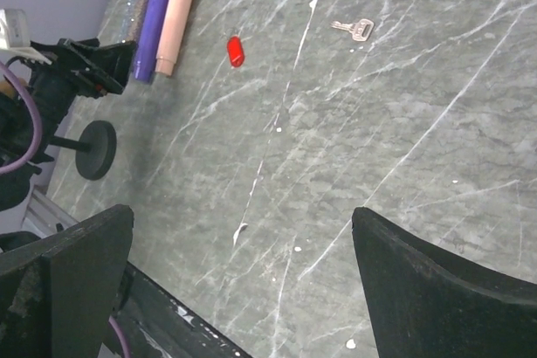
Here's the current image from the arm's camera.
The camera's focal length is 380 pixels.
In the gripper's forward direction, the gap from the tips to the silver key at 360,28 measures 30.7 cm.
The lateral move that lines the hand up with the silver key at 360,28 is 12.2 cm to the right.
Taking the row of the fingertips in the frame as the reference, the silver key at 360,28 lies above it.
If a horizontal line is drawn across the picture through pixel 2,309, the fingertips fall above it.
